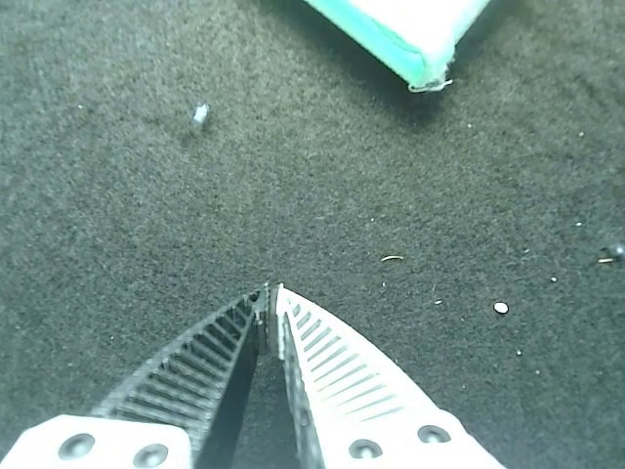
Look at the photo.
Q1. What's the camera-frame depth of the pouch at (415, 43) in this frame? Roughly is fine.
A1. Looks like 0.15 m.

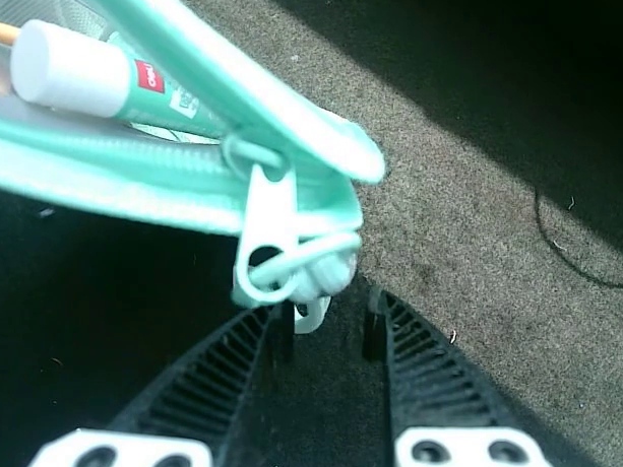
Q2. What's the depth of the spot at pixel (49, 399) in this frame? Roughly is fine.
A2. Looks like 0.23 m.

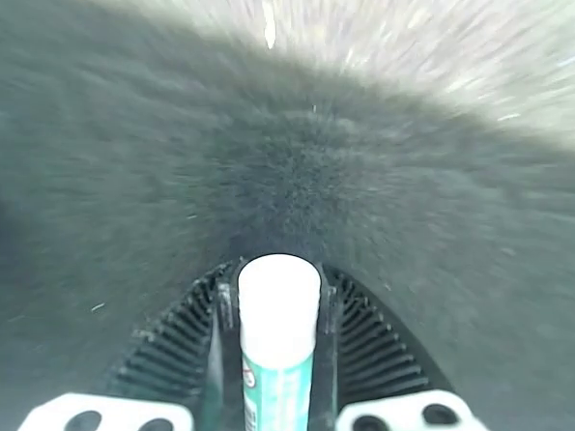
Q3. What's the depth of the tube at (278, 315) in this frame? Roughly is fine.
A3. Looks like 0.11 m.

